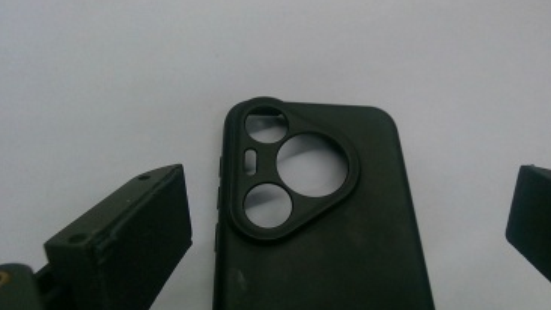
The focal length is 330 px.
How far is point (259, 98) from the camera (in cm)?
14.3
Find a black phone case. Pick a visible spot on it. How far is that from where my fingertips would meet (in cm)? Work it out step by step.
Where the fingertips would meet: pixel (342, 190), depth ~ 11.2 cm
Black phone case: pixel (322, 288), depth ~ 11.1 cm
Forward = object depth - fingertip depth = 11.1 - 11.2 = -0.1 cm
Right of the fingertips ~ -0.7 cm
Down from the fingertips ~ 3.3 cm
Straight-line distance = sqrt(forward**2 + right**2 + down**2) = sqrt((-0.1)**2 + (-0.7)**2 + 3.3**2) = 3.4 cm
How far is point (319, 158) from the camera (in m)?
0.146
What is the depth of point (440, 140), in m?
0.163
